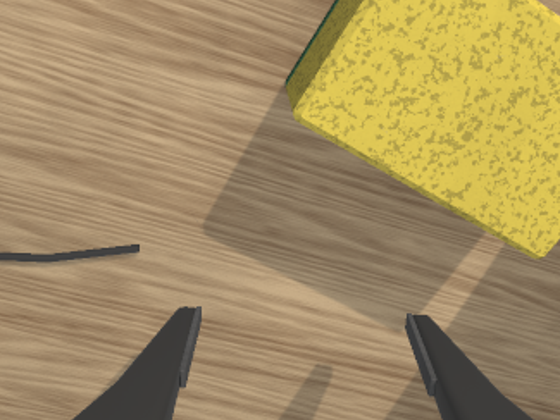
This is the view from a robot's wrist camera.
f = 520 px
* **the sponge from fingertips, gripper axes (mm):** right by 42, up by 76 and back by 9
